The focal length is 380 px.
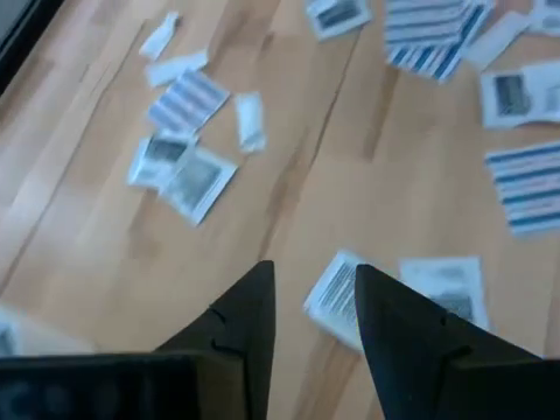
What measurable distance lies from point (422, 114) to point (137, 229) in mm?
245

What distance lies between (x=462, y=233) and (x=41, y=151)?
0.378 m

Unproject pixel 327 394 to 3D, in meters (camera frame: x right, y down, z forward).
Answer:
(0.030, 0.116, 0.236)

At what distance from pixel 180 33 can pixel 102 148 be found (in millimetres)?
142

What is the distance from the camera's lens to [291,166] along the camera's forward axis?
0.986ft

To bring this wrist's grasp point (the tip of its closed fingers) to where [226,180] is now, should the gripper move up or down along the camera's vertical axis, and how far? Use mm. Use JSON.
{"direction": "up", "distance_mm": 44}

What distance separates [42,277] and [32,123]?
0.168 metres

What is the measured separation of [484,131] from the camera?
27.6 cm

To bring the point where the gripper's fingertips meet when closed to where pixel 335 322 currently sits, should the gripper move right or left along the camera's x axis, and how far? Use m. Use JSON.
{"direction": "right", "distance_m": 0.025}

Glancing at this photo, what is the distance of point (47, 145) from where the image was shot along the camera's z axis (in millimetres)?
366

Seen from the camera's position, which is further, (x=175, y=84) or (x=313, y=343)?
(x=175, y=84)

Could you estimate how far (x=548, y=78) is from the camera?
278 mm

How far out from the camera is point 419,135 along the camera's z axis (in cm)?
28.6

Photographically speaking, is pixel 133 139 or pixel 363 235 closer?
pixel 363 235

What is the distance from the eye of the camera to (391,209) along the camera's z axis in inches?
10.63

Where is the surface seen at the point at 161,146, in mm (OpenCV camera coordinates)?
(-103, -55, 331)

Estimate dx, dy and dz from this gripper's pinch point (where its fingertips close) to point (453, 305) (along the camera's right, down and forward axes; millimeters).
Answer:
(99, 41, 128)

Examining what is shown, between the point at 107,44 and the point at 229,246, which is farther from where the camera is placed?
the point at 107,44

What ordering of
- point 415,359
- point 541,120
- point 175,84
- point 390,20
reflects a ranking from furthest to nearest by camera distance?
point 175,84 → point 390,20 → point 541,120 → point 415,359

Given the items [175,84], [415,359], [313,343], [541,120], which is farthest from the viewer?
[175,84]

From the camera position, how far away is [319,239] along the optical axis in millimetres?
274

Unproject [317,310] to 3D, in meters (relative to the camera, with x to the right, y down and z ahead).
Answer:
(0.026, 0.068, 0.255)

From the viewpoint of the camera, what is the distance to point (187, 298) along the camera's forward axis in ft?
0.916

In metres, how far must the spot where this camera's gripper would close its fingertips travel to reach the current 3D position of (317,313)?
0.154

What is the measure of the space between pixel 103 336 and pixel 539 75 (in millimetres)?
383

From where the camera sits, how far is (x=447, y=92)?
0.294 m

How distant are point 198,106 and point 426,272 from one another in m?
0.236
